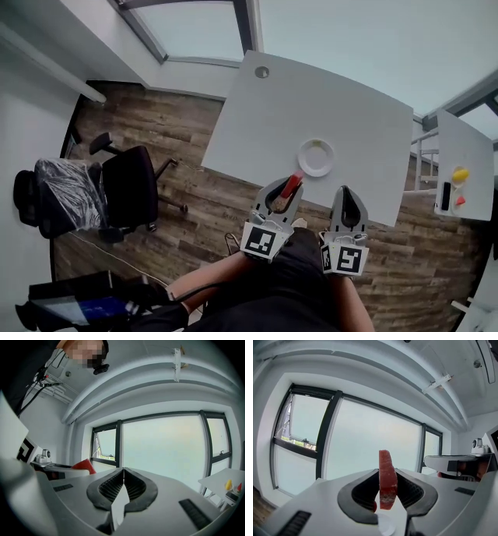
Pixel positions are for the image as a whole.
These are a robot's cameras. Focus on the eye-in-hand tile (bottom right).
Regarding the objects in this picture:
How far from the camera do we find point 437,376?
46.3 centimetres

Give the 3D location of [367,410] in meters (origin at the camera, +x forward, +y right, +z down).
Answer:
(1.053, -0.122, -0.410)

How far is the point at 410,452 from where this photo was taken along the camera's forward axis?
4.137ft

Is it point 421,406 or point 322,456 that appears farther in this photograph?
point 421,406

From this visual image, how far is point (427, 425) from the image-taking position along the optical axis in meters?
1.345

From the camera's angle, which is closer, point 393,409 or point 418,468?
point 393,409

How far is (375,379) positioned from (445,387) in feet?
2.943

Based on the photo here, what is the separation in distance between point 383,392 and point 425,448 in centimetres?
141.6

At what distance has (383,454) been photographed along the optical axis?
0.338ft

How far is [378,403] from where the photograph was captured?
3.300ft

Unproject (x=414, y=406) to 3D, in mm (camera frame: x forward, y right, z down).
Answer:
(902, 566, -465)

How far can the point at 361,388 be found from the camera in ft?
2.463

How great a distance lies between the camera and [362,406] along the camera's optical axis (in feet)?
3.382

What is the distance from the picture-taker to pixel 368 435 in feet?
3.421

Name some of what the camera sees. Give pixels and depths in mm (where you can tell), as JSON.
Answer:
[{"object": "meat", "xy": [386, 479], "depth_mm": 68}, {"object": "plate", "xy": [386, 529]}]

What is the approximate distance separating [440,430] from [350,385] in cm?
214.9

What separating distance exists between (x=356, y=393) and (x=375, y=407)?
34.6 cm

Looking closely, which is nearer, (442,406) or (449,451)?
(442,406)
